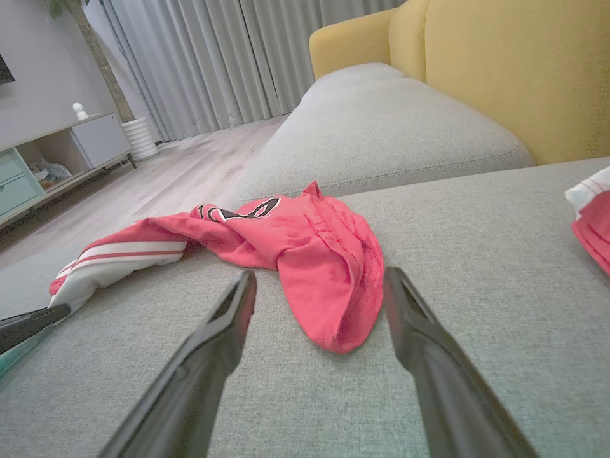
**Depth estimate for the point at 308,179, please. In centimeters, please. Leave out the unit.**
57

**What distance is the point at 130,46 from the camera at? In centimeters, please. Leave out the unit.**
338

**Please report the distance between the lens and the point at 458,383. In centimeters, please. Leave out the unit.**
6

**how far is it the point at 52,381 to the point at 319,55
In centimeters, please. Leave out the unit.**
272

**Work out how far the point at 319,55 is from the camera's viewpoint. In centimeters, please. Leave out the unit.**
251

